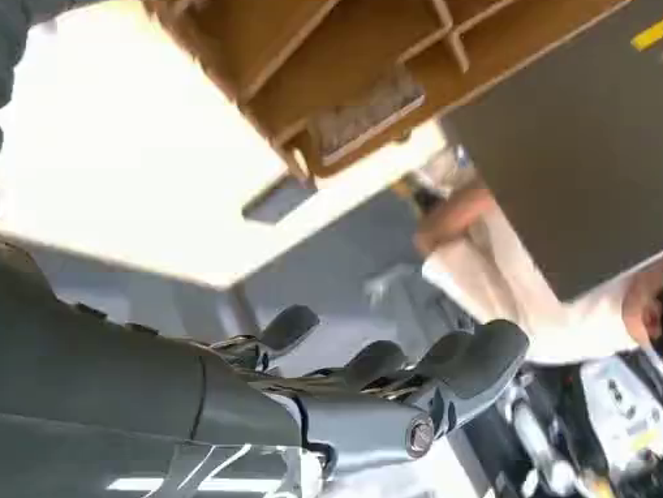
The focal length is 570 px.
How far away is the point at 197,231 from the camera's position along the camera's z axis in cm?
58.6

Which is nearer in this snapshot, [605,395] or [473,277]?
[473,277]

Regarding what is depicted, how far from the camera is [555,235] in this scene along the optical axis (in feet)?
1.154

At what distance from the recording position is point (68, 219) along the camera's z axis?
47.8 cm

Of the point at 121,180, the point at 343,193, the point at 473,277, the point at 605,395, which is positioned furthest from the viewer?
the point at 605,395

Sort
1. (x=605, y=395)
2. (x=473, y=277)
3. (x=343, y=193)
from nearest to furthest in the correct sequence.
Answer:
(x=343, y=193) < (x=473, y=277) < (x=605, y=395)

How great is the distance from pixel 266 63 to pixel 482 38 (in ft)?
0.372

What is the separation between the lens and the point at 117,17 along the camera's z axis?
1.093ft

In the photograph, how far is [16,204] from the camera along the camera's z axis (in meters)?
0.434

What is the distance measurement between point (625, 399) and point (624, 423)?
3.00 inches

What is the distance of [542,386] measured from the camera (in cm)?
195.9

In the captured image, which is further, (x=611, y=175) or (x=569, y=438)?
(x=569, y=438)

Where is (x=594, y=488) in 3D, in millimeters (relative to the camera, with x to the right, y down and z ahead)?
(884, 804, 1830)

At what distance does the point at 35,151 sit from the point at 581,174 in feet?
1.204

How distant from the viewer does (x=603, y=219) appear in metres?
0.341

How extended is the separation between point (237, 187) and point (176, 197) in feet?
0.194

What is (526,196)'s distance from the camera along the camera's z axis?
1.218ft

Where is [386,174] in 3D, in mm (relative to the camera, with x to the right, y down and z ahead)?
(67, -90, 675)

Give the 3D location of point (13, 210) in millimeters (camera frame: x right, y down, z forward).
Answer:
(-235, -29, 439)

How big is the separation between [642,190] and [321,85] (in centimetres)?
21.4

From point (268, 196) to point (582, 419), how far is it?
1.696 metres

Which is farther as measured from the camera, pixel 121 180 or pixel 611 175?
pixel 121 180

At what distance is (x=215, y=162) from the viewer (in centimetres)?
50.3
